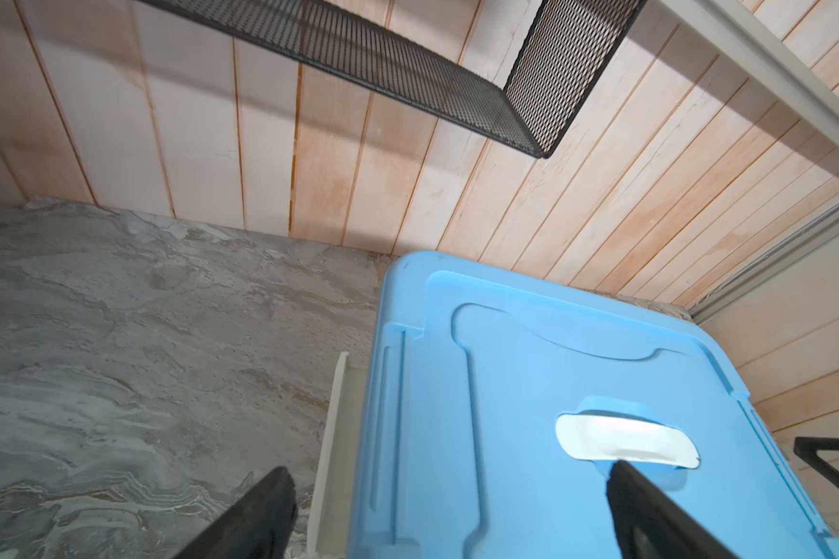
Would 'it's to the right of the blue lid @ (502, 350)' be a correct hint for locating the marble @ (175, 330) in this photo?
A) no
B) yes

A)

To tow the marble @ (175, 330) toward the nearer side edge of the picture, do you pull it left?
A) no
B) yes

B)

